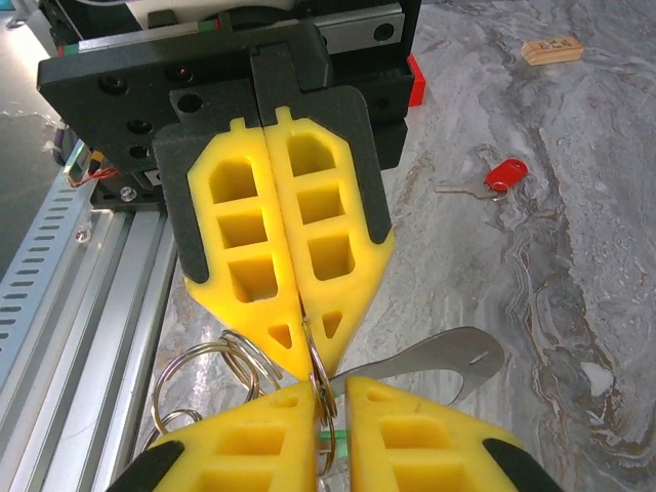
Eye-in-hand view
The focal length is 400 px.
What's the spacing between the jaw tips and the red key? Give it in mm. -> Approximately 315 millimeters.
